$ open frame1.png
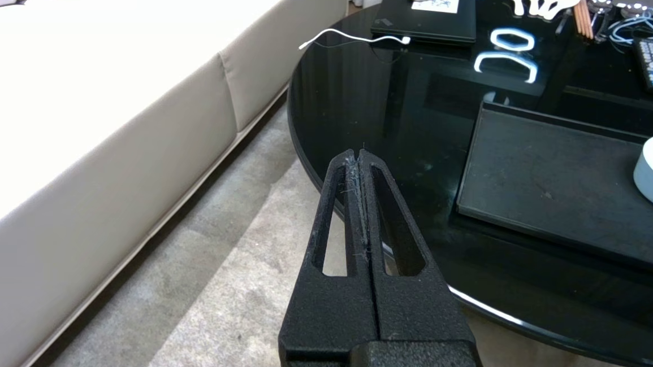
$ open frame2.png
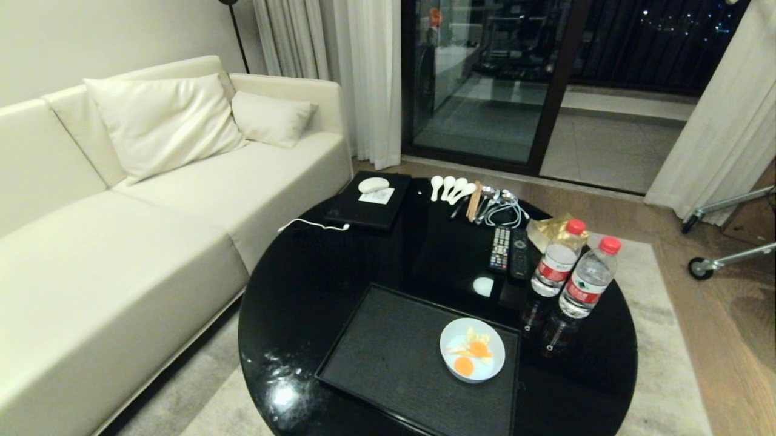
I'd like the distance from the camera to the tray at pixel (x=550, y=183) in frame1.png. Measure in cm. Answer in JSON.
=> {"value_cm": 50.5}
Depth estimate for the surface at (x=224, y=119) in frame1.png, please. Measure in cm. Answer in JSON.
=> {"value_cm": 101.6}
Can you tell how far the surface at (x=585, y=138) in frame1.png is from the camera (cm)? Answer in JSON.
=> {"value_cm": 57.2}
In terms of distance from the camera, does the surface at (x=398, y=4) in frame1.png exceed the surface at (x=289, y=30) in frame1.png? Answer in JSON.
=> {"value": false}
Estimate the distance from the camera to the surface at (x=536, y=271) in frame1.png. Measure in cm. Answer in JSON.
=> {"value_cm": 42.0}
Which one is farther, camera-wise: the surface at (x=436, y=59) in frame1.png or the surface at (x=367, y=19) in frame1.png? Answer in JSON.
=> {"value": "surface at (x=367, y=19) in frame1.png"}
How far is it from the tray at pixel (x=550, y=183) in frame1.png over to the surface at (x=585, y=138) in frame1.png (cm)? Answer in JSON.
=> {"value_cm": 13.7}
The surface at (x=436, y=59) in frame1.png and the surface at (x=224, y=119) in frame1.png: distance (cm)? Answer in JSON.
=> {"value_cm": 57.7}
